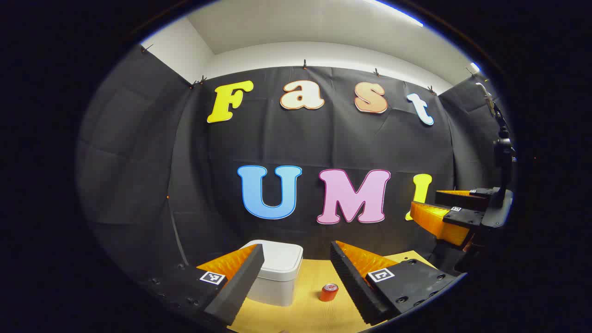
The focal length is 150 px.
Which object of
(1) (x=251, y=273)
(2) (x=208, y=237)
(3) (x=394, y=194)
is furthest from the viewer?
(2) (x=208, y=237)

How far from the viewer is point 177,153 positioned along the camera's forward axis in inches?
26.64

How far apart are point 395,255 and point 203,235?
4.121ft

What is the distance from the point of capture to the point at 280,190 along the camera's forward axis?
715 mm

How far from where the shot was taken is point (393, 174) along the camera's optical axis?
0.648 metres

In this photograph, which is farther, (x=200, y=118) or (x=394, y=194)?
(x=200, y=118)

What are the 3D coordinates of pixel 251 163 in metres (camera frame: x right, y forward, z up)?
(-0.226, 0.726, 0.042)

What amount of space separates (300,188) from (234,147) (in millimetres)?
429

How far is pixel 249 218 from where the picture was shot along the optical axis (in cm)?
74.8

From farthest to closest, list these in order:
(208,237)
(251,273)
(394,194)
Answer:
1. (208,237)
2. (394,194)
3. (251,273)

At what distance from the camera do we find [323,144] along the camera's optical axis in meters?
0.694

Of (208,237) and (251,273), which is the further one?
(208,237)

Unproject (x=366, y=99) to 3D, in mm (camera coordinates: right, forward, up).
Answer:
(395, 678, 455)

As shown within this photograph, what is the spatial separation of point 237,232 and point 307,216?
1.467 feet

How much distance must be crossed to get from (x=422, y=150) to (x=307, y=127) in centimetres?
69.2

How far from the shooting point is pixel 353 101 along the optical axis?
2.238 ft

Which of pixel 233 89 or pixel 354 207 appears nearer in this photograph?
pixel 354 207

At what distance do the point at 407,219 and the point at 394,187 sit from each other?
25.9 cm

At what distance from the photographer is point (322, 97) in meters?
0.700

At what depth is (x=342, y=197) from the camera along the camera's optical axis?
67.4 centimetres

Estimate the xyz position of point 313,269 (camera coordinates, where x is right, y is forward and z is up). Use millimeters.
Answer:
(97, 651, -630)

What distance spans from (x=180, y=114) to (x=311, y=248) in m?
1.262

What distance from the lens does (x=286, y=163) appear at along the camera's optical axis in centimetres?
71.0
